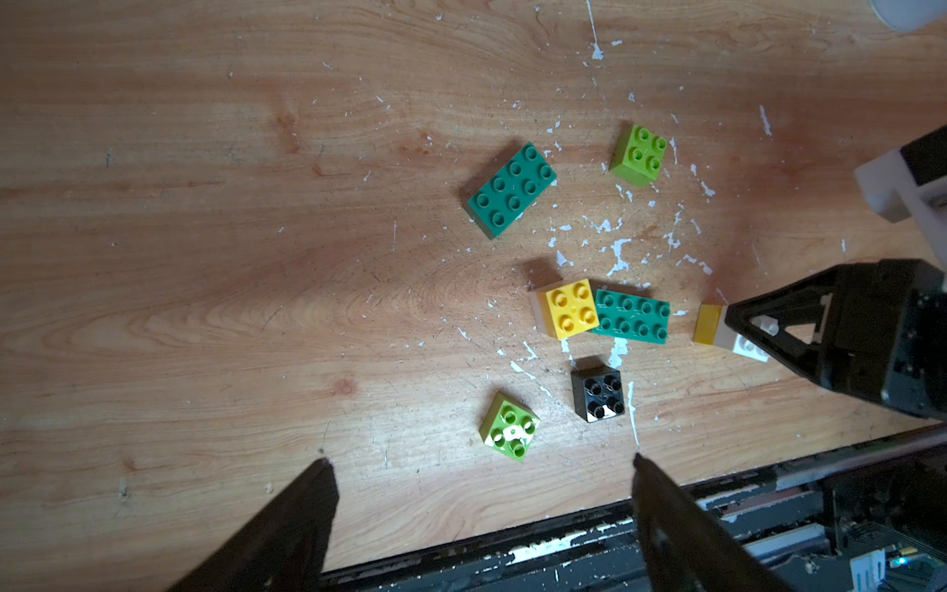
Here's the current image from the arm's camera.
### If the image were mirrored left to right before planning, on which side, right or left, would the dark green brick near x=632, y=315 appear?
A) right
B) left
B) left

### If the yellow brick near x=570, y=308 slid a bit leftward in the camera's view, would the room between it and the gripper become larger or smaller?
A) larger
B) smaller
B) smaller

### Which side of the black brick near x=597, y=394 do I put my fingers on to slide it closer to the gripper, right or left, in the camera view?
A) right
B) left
A) right

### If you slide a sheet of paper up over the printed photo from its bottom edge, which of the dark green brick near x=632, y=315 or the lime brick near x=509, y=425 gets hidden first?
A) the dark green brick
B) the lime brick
B) the lime brick

